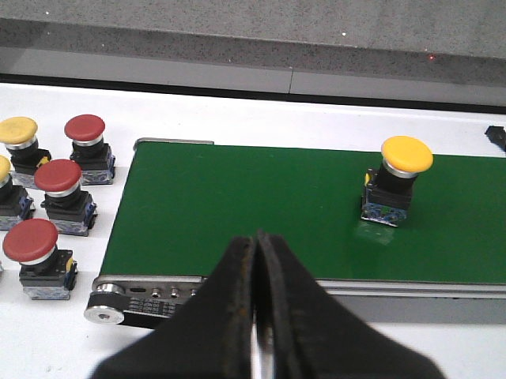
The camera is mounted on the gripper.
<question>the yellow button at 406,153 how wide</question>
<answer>About 38 mm.</answer>
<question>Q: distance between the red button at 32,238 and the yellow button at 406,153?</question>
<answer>About 293 mm.</answer>
